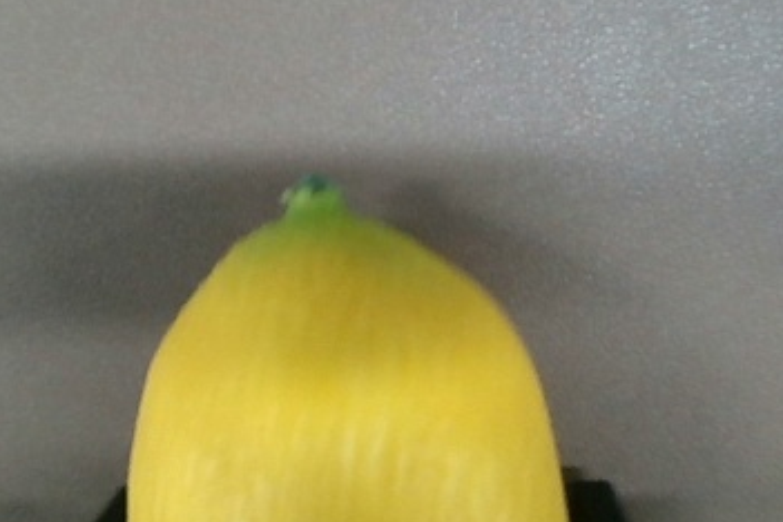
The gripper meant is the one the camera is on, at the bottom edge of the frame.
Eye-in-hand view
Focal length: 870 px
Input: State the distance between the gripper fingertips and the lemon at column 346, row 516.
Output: 0.069 meters
